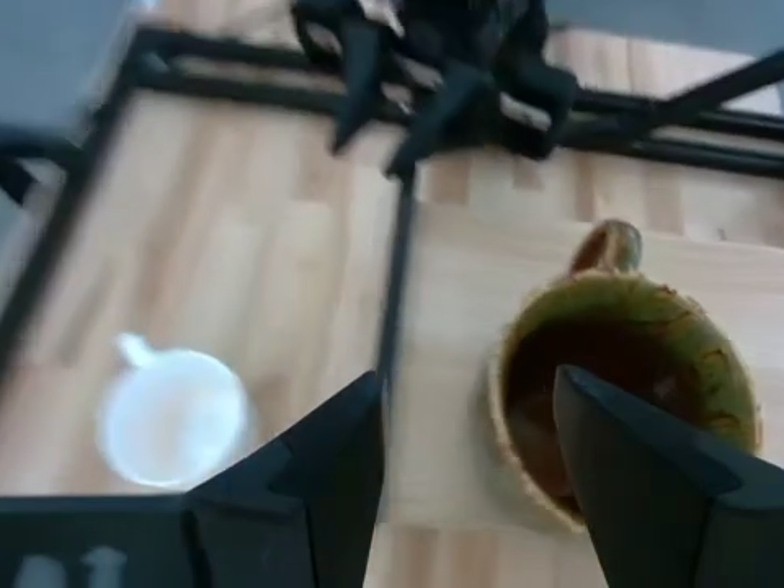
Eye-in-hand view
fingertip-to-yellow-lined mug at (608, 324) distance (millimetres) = 141
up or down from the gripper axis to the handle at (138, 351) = down
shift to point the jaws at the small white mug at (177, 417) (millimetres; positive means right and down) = (-168, +133)
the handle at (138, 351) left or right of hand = left
